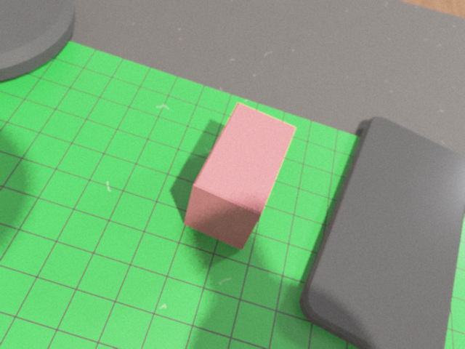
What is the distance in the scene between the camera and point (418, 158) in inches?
10.04

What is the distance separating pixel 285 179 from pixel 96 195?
0.331 ft

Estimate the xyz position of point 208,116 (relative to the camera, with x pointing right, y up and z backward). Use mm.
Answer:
(-14, 34, -251)

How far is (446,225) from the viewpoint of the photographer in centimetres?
23.2

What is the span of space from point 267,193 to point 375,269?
0.072 m

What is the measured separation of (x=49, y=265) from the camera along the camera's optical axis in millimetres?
186

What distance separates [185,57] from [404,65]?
165mm

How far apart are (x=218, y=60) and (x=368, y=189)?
12.7 centimetres

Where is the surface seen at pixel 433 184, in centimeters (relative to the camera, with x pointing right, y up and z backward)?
(11.6, -0.6, -24.6)

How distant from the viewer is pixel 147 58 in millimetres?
269

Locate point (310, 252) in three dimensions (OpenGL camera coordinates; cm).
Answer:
(3.9, -3.9, -21.5)

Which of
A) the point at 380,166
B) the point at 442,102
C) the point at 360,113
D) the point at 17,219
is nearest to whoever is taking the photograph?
the point at 17,219

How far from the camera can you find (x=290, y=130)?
0.673ft

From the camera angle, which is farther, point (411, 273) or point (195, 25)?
point (195, 25)

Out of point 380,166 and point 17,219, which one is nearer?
point 17,219

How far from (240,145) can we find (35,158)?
0.104 m

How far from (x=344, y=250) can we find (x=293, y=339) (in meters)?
0.050

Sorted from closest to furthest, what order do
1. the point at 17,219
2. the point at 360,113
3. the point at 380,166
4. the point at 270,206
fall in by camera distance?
the point at 17,219, the point at 270,206, the point at 380,166, the point at 360,113

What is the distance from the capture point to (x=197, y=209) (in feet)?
0.632

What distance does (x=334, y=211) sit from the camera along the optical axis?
0.224 m

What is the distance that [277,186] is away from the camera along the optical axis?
233mm

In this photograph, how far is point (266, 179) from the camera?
0.187 m

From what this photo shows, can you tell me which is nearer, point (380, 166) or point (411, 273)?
point (411, 273)
